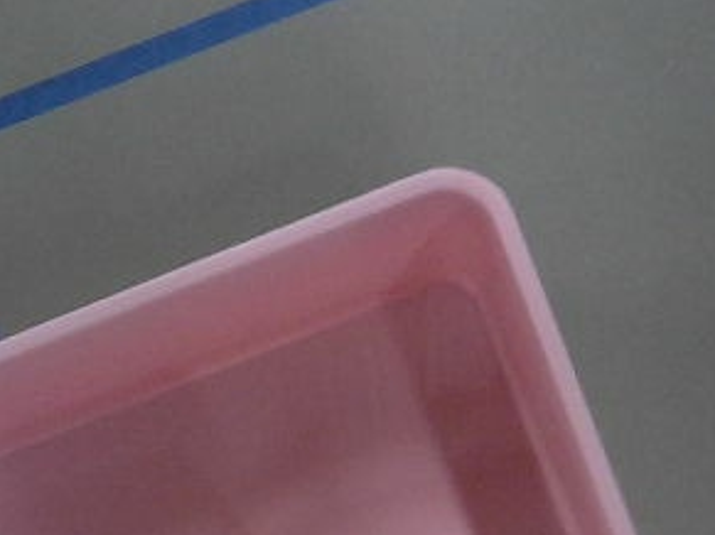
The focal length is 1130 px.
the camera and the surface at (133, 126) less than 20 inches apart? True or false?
true

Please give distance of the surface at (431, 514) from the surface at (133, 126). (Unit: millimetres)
~149 millimetres

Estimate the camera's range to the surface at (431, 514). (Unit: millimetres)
~327 millimetres

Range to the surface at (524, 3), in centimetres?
~34.4 centimetres

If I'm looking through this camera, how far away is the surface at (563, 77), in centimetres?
~34.0 centimetres

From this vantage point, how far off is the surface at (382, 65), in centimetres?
~34.7 centimetres

